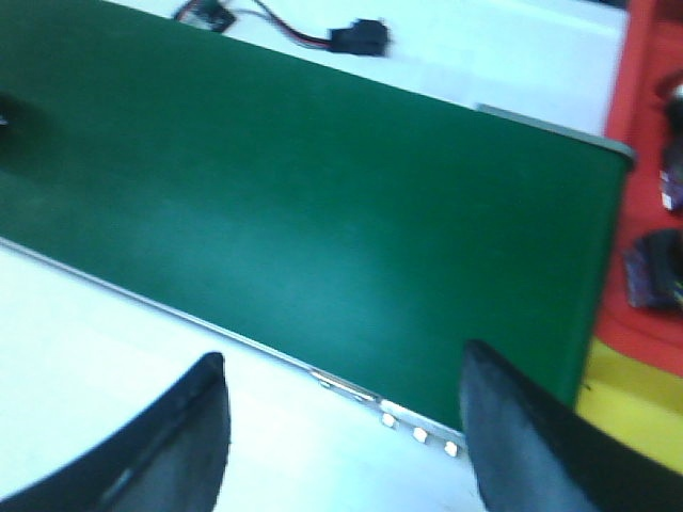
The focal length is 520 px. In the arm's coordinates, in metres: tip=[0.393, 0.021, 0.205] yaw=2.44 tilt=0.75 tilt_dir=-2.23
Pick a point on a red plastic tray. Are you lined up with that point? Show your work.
Red plastic tray: pixel (648, 336)
Going straight down, the gripper lands at: (364, 432)
Offset right in the image: about 0.144 m
Offset up in the image: about 0.042 m
Image right, in the arm's axes = (cos(yaw), sin(yaw)) = (cos(2.44), sin(2.44)) = (-0.764, 0.645)
Image up, in the arm's axes = (-sin(yaw), cos(yaw)) = (-0.645, -0.764)
Move = offset right * image right + offset up * image up = 0.144 * (-0.764, 0.645) + 0.042 * (-0.645, -0.764) = (-0.137, 0.061) m
New position = tip + move = (0.393, 0.021) + (-0.137, 0.061) = (0.256, 0.082) m
Distance to move = sqrt((-0.137)^2 + 0.061^2) = 0.150 m
Lined up (within 0.02 m)? 0.150 >= 0.02, so no
